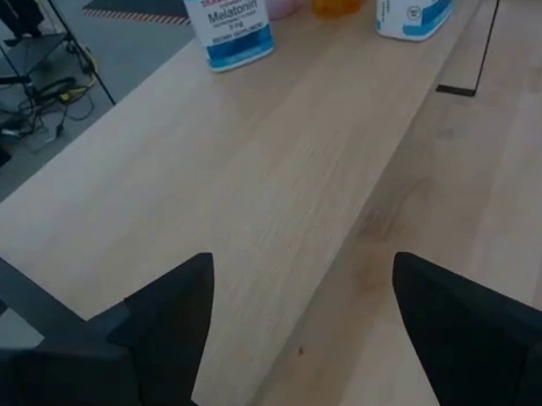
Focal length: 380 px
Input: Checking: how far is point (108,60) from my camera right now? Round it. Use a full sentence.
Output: The camera sees point (108,60) at a depth of 2.28m.
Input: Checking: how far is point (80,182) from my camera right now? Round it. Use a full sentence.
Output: The camera sees point (80,182) at a depth of 0.21m.
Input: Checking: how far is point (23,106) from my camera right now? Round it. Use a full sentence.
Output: The camera sees point (23,106) at a depth of 2.11m.
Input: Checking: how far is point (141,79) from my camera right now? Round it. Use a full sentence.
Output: The camera sees point (141,79) at a depth of 2.05m.
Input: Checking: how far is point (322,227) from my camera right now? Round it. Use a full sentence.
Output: The camera sees point (322,227) at a depth of 0.16m.
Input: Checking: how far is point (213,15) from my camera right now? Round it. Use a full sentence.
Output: The camera sees point (213,15) at a depth of 0.24m.
